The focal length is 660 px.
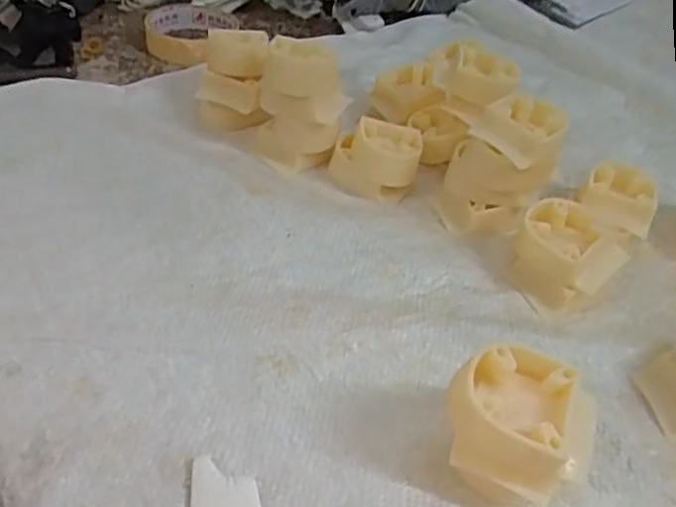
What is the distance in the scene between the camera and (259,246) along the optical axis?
1.341ft

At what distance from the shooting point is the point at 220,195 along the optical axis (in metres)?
0.439

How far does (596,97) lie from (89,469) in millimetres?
532

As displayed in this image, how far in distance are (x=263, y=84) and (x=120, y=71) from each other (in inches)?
6.24

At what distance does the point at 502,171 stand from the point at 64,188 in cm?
28.2

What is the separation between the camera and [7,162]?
17.38 inches

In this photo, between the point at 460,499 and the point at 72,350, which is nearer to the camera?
the point at 460,499

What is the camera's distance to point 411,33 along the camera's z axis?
2.276ft

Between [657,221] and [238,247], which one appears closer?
[238,247]

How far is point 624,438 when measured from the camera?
332mm

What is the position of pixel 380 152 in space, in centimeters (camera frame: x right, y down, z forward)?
(2.9, -7.1, 45.6)

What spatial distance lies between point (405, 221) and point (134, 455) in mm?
234

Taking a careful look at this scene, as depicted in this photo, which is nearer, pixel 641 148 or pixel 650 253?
pixel 650 253

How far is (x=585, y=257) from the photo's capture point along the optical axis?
1.272 feet

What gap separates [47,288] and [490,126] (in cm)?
28.8

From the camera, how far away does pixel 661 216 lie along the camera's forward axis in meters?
0.480

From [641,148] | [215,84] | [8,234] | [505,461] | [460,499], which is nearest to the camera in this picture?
[505,461]

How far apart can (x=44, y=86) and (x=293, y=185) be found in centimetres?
20.7

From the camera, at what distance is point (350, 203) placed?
0.459m

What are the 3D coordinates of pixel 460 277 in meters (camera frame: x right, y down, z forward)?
(0.077, 0.015, 0.411)

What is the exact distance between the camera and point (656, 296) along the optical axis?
16.40 inches

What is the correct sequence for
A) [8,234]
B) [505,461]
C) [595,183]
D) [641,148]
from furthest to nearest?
[641,148], [595,183], [8,234], [505,461]

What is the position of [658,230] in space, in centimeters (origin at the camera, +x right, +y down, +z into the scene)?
(23.0, -1.7, 47.1)
